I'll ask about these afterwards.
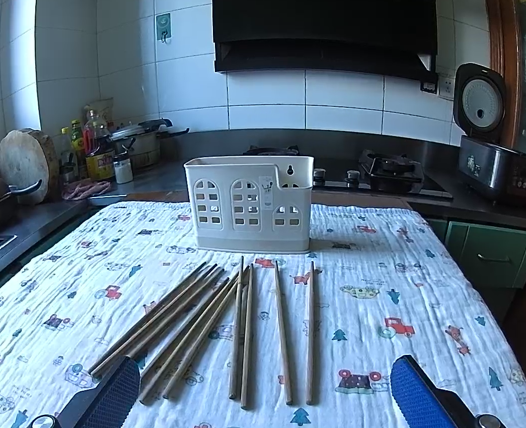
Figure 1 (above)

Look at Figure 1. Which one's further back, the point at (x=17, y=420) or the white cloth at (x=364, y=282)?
the white cloth at (x=364, y=282)
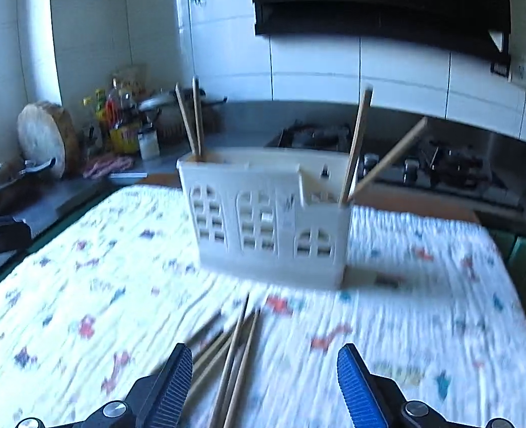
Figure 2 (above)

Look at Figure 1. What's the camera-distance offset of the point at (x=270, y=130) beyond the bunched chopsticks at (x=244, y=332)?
0.988 m
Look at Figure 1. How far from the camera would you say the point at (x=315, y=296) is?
0.376 m
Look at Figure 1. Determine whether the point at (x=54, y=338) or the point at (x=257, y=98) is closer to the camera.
the point at (x=54, y=338)
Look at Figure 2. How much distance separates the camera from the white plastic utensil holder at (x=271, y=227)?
0.331 m
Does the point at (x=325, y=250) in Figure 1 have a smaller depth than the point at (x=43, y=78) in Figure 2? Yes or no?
yes
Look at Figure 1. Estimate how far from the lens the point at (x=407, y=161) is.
1.034 m
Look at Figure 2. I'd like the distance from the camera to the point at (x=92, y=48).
1.012 m
